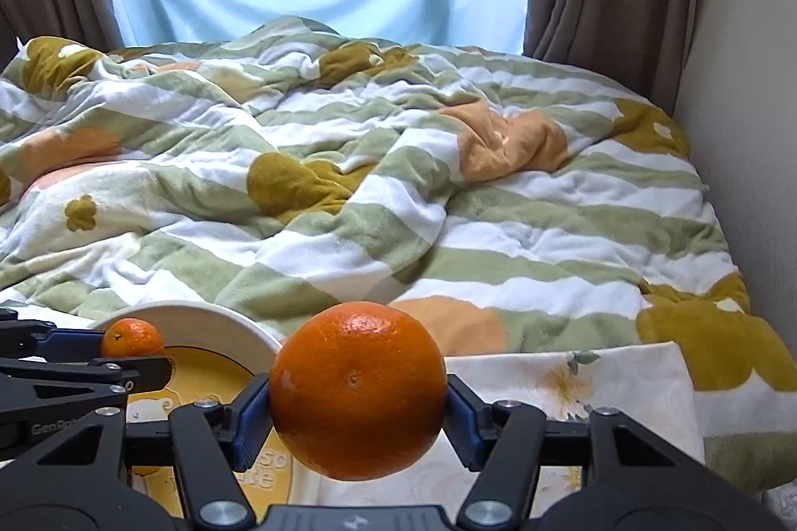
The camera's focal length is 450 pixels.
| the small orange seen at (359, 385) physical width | 1.9 inches |
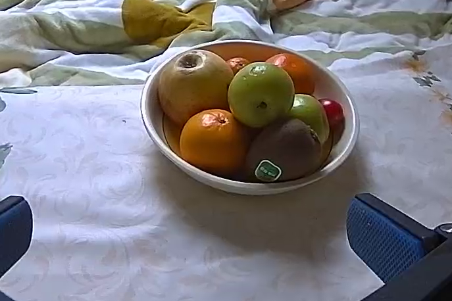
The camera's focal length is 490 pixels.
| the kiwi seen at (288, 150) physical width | 2.3 inches |
